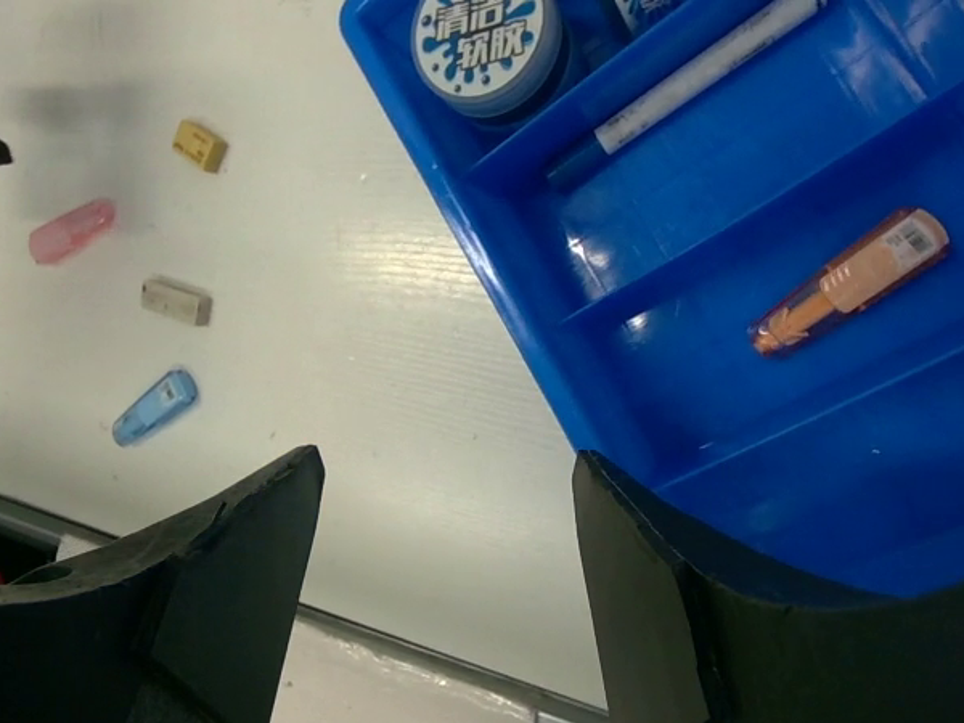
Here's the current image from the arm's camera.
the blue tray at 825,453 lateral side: right
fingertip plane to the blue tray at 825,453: 81 millimeters
